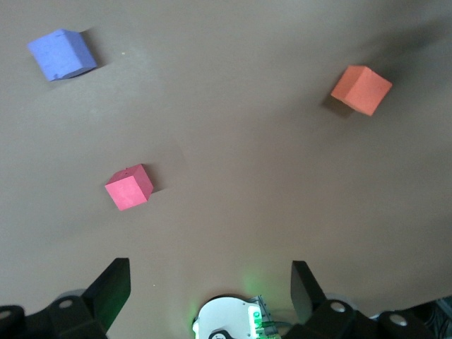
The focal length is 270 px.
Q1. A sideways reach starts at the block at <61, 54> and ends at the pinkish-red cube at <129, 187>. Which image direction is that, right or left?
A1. right

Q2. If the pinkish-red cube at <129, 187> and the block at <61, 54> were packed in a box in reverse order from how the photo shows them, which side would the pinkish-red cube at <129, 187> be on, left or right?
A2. left

